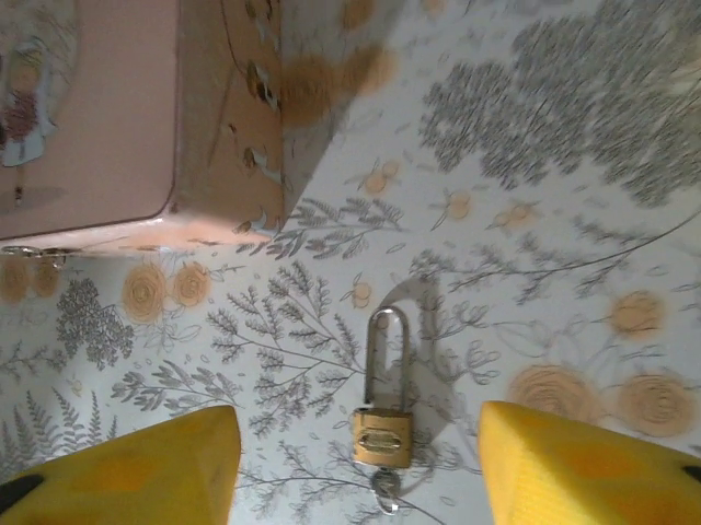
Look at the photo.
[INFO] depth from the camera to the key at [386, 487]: 220 millimetres
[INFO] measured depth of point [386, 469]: 221 millimetres
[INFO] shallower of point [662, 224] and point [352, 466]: Point [662, 224]
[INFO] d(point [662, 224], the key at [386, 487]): 182 millimetres
